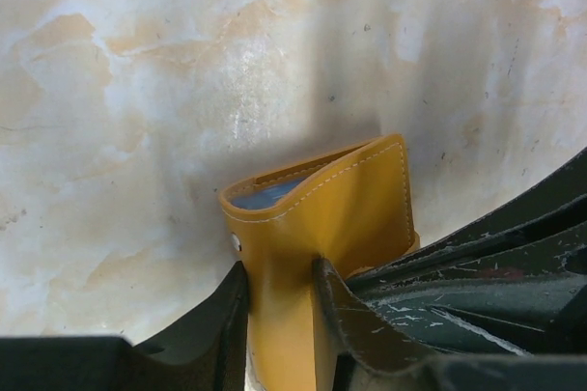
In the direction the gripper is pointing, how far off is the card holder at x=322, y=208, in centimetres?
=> 0.7 cm
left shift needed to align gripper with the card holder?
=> no
